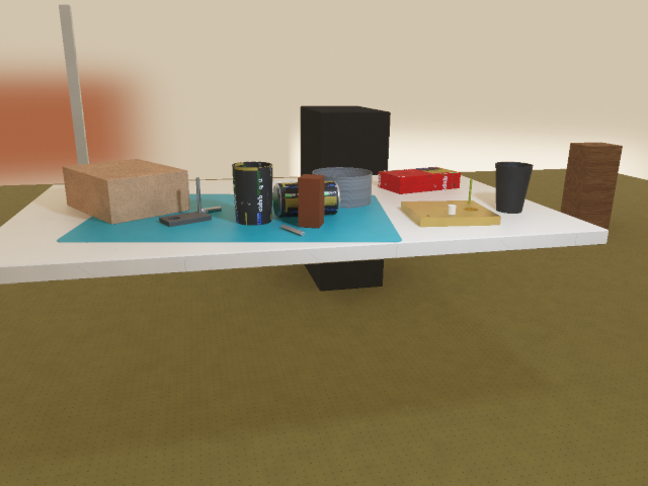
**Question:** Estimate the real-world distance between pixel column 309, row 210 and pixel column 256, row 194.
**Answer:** 3.9 in

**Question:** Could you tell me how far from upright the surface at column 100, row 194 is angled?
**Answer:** 0°

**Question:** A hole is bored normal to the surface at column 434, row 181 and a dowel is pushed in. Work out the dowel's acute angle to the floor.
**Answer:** 0°

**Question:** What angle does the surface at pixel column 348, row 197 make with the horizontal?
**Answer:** 90°

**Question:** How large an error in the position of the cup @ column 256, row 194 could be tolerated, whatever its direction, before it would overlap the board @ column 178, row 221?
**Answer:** 1.8 in

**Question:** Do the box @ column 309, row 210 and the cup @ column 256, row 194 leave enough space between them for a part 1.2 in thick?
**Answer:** yes

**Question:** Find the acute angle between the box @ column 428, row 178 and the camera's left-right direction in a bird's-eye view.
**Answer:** 27°

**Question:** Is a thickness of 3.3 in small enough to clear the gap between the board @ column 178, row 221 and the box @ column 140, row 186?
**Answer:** no

